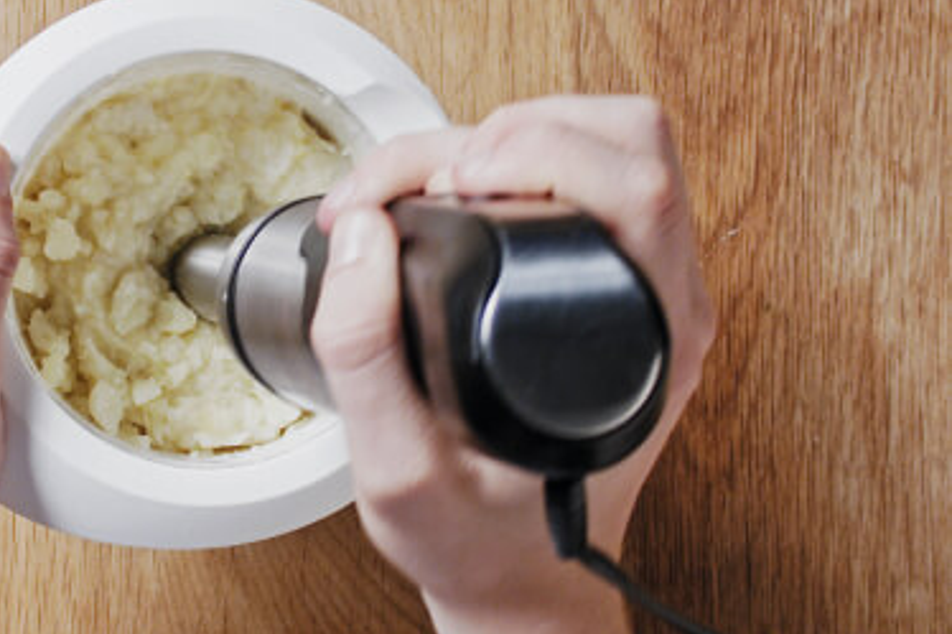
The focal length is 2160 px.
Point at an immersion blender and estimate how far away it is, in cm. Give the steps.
Pixel: (467, 324)
Endpoints: (176, 258), (665, 365)
Size in the image = √((665 − 176)² + (365 − 258)²) = 501 px
Actual size ≈ 12.9 cm
Depth = focal length × actual size / size in the image = 2160 × 12.9 / 501 = 55.6 cm
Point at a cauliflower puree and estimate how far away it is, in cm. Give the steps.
Pixel: (133, 243)
Endpoints: (118, 436), (199, 75)
Size in the image = √((199 − 118)² + (436 − 75)²) = 370 px
Actual size ≈ 14.2 cm
Depth = focal length × actual size / size in the image = 2160 × 14.2 / 370 = 82.9 cm
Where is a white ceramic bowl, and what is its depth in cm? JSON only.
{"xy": [34, 115], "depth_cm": 77.7}
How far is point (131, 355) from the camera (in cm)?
83.1
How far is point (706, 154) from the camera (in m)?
0.926
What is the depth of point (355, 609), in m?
0.914
